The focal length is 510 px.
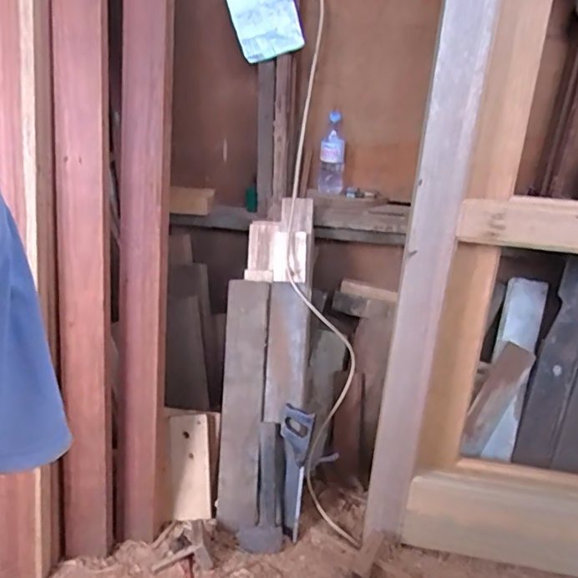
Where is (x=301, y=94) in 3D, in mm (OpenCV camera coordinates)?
(35, -527, 1378)

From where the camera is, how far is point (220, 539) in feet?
4.363

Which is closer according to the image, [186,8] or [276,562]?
[276,562]

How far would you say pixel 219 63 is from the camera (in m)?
1.428

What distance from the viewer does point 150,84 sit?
1.201m

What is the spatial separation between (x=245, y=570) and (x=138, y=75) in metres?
1.219

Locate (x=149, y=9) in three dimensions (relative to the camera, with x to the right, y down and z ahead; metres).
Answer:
(-0.321, -0.645, 1.172)

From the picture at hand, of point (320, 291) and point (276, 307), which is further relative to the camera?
point (320, 291)

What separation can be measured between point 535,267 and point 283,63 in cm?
88.7

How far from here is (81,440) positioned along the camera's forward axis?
4.121 ft

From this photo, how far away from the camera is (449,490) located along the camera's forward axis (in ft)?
4.081

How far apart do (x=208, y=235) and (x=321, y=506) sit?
88.5 centimetres

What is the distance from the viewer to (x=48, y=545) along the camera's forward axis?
4.091ft

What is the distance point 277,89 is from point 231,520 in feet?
3.821

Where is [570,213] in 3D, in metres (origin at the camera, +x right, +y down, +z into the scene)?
(0.578, -0.155, 1.042)

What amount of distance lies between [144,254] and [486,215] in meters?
0.811

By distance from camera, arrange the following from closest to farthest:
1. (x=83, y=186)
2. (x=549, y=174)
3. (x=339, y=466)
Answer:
(x=83, y=186), (x=549, y=174), (x=339, y=466)

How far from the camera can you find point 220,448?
138.3cm

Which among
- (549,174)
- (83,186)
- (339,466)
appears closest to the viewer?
(83,186)

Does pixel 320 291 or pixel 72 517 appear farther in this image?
pixel 320 291

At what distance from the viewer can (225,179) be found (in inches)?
62.32

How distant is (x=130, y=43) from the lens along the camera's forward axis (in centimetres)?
119.1

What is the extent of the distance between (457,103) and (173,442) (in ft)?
3.681
